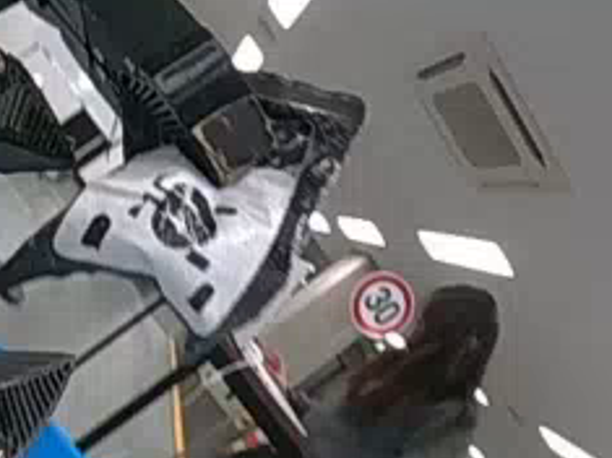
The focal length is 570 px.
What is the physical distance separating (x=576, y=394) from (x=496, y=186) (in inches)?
79.27

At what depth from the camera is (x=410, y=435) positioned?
1.344 meters

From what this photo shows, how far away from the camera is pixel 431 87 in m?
3.660

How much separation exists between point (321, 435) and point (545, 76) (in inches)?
84.74

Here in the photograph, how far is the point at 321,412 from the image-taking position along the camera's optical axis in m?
1.439

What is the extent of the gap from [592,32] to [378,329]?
2.257m

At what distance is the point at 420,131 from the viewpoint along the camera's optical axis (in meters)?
4.153

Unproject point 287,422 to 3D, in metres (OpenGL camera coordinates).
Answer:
(-0.042, -0.428, -1.225)

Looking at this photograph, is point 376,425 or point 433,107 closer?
point 376,425

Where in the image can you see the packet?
(152, 227)

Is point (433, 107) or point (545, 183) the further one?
point (433, 107)

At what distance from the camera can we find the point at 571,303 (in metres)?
3.849

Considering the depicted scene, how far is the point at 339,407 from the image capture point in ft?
4.712

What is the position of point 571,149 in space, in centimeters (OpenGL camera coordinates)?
(130.1, 38.9, -293.2)

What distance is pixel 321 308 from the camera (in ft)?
23.668

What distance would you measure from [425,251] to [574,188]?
2.459 metres

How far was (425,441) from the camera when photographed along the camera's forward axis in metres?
1.346

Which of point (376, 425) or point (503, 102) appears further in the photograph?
point (503, 102)
